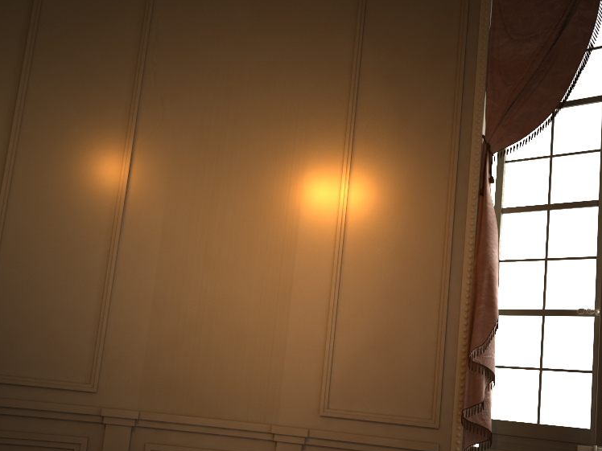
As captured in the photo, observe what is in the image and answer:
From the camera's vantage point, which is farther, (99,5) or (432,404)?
(99,5)

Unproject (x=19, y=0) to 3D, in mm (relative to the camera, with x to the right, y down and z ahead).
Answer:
(-1720, -1371, 4495)

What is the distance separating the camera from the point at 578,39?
13.5 feet

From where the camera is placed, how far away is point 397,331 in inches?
163

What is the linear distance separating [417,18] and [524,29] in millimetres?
680

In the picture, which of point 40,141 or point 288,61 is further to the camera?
point 288,61

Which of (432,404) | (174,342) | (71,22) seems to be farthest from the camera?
(71,22)

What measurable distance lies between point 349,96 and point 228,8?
1.02 metres

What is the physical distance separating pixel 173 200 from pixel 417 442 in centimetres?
207

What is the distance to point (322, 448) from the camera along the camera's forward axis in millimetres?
4073

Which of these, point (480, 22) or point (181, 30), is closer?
point (480, 22)

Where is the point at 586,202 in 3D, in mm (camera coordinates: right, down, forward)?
(1604, -124, 4044)

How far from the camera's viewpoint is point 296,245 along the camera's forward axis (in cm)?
441

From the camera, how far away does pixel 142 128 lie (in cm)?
456

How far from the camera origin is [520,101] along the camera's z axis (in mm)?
4183

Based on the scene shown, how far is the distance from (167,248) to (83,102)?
105 centimetres

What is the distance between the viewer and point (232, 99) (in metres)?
4.67

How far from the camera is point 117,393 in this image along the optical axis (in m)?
4.18

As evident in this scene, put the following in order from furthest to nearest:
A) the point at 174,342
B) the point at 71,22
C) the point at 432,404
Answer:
the point at 71,22
the point at 174,342
the point at 432,404

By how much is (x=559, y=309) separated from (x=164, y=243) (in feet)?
7.75

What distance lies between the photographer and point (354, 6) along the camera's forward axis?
4.76 meters

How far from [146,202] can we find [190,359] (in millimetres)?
1013

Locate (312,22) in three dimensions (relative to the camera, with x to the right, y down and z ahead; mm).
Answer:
(76, -1318, 4778)
